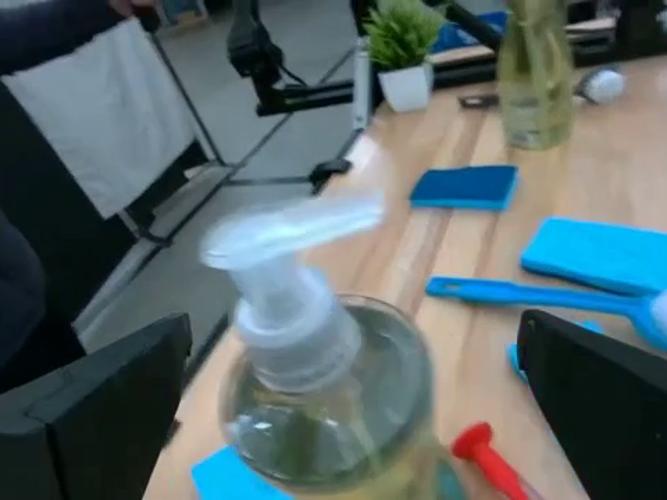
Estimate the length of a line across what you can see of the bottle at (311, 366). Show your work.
True span ≈ 5.8 cm
Opposite edges: (226, 388), (419, 339)
Span in the image = √((419 - 226)² + (388 - 339)²) = 199 px
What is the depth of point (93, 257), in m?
2.174
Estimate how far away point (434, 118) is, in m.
0.661
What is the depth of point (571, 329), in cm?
9.2
